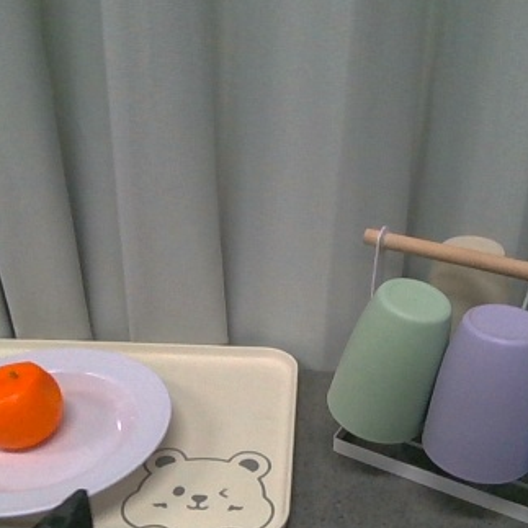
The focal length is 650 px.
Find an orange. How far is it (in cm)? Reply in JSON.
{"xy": [15, 406], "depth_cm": 52.3}
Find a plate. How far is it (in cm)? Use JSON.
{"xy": [116, 401], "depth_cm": 59.4}
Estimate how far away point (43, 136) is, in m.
0.57
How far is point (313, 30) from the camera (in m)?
0.51
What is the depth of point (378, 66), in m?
0.52
